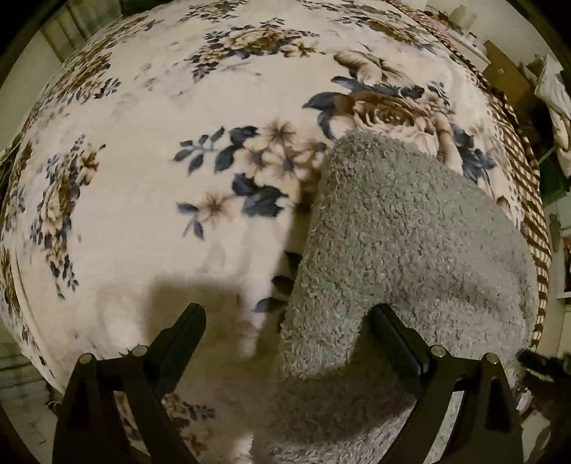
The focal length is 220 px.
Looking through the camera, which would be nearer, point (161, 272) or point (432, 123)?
point (161, 272)

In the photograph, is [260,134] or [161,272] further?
[260,134]

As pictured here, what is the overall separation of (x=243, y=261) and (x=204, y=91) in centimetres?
22.3

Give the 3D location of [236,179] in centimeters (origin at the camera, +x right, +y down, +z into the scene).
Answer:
(-4.7, -5.6, 18.9)

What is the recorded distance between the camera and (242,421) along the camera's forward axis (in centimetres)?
15.0

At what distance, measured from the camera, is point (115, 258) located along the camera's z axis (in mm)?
172

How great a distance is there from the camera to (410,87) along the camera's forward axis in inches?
9.30

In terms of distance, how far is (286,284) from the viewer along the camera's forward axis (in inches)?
6.92

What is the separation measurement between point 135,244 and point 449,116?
1.440 feet

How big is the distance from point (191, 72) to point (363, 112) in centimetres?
24.8

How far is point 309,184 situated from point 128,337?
9.32 inches

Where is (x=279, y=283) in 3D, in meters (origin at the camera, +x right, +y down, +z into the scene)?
(-0.006, 0.034, 0.175)

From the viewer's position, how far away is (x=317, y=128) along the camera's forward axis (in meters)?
0.21

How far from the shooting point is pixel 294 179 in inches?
7.52

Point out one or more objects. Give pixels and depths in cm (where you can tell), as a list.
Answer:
- grey fleece pants [400,243]
- floral blanket [178,107]: 20.8 cm

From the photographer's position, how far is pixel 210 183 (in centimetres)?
18.7

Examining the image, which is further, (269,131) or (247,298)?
(269,131)

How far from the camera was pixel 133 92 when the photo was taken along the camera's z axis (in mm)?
216
